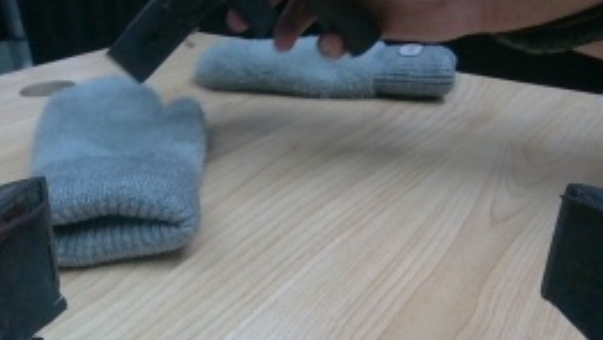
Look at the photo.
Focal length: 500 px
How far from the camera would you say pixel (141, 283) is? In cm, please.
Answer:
20.2 centimetres
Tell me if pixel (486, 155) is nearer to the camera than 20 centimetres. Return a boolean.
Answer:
false
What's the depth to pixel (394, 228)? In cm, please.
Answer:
24.5 centimetres
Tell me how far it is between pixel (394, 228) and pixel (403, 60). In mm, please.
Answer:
197 millimetres
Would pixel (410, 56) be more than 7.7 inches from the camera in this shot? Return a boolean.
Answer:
true
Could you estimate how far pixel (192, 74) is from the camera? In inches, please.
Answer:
18.9 inches
